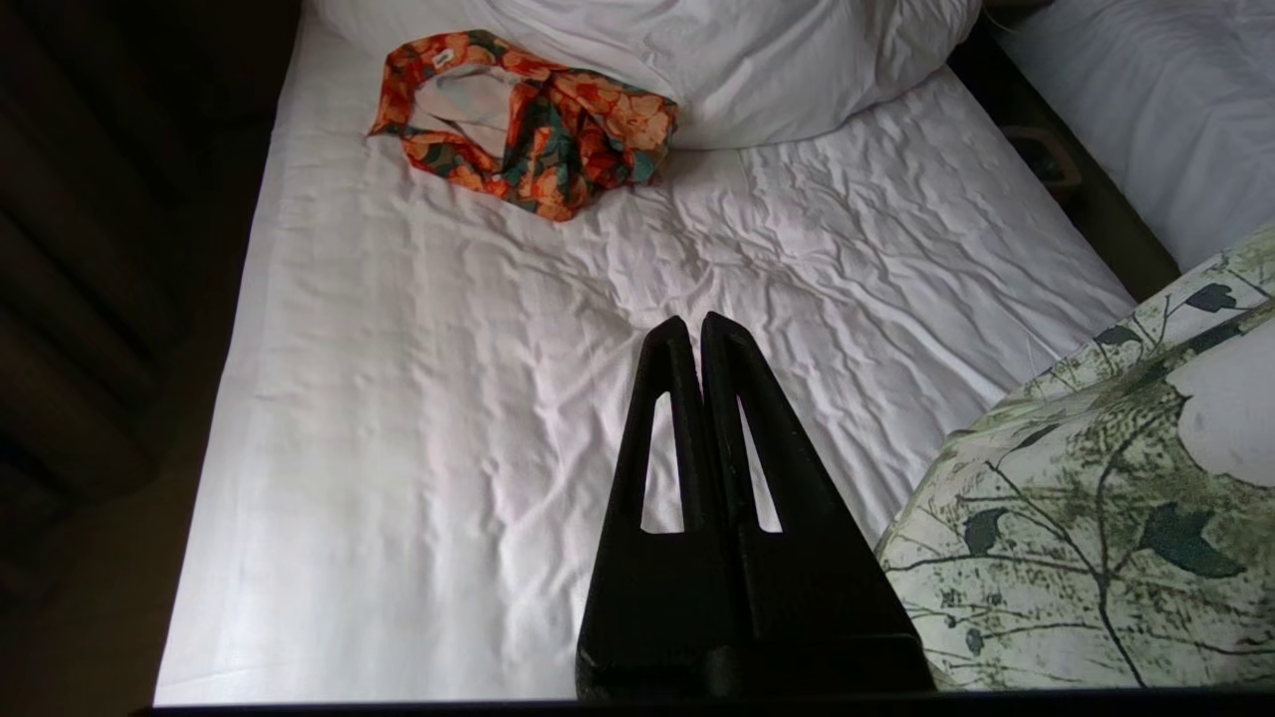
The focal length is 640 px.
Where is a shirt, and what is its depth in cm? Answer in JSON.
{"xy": [572, 133], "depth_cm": 85.3}
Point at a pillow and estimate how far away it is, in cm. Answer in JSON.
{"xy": [757, 59], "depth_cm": 91.3}
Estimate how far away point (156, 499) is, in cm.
121.8
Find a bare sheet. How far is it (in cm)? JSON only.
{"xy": [448, 399], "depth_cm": 71.4}
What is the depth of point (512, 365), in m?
0.75
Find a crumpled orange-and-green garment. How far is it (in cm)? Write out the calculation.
Location: (528, 119)
Endpoints: (493, 195), (544, 58)
Apparent size = √((544 − 493)² + (195 − 58)²) = 146 px
Real size ≈ 20.4 cm
Distance from the camera = focal length × real size ÷ apparent size = 640 × 20.4 ÷ 146 = 89.4 cm
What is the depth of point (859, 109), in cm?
102.2
